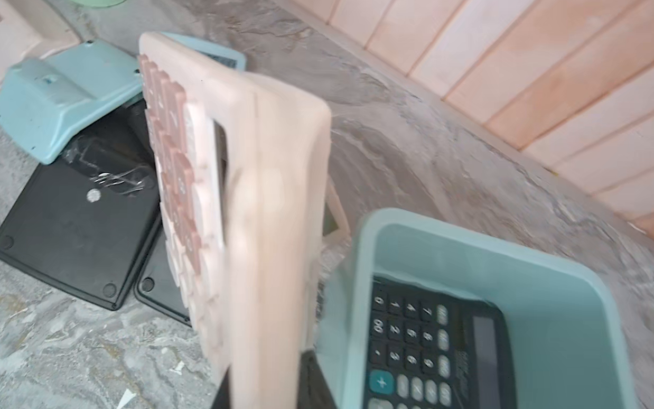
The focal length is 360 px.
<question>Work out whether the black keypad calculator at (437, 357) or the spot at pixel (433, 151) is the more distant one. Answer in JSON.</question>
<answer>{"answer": "spot at pixel (433, 151)"}</answer>
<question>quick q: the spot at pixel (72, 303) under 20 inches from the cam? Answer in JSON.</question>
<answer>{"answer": true}</answer>
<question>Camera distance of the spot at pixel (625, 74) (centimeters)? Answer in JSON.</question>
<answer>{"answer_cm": 45.3}</answer>
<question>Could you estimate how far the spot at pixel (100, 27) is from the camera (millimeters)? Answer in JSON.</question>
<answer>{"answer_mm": 399}</answer>
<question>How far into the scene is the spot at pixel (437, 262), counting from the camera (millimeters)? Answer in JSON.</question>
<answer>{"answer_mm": 338}</answer>
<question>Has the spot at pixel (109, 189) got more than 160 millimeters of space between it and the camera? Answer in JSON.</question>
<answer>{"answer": true}</answer>
